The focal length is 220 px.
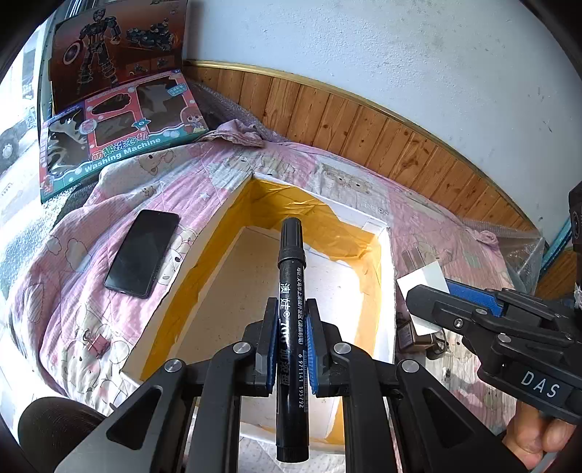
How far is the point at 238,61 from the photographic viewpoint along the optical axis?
0.505 meters

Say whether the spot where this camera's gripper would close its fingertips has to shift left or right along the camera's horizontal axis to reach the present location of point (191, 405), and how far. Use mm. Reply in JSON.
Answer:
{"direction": "left", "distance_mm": 36}

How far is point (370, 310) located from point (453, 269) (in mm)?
418

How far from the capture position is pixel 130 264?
29.0 centimetres

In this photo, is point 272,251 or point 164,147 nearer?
point 272,251

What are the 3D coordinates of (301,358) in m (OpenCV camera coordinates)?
(0.005, 0.051, 0.092)

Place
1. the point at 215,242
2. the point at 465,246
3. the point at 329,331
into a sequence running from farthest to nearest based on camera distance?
the point at 465,246 > the point at 215,242 > the point at 329,331

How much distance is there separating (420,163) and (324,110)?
0.354m

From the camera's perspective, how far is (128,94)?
1.288 feet

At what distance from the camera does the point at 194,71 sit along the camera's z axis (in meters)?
0.536

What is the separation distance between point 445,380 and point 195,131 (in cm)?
79.5

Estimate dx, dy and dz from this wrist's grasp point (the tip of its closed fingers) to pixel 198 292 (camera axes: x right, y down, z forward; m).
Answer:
(-0.121, 0.025, 0.140)

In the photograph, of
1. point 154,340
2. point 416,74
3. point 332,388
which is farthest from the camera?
point 416,74

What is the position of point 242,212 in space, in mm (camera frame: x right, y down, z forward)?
(-77, -54, 347)

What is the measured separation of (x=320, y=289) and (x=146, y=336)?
0.892 feet

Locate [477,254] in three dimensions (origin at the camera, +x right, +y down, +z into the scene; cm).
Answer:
(67.5, 3.0, 60.3)

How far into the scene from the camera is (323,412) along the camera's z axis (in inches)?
9.21

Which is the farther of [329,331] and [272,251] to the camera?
[272,251]

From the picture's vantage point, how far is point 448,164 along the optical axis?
57.5cm

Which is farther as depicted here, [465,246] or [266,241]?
[465,246]

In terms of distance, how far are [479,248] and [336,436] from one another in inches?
33.22

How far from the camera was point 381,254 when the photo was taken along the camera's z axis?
0.307 m

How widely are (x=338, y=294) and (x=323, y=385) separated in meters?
0.309

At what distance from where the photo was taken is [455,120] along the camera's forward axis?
1.545 ft

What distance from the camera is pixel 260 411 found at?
22.0 cm

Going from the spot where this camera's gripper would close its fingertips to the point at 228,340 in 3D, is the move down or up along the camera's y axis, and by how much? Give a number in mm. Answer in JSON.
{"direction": "down", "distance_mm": 91}

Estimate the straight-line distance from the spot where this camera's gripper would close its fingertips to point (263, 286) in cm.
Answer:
21.4
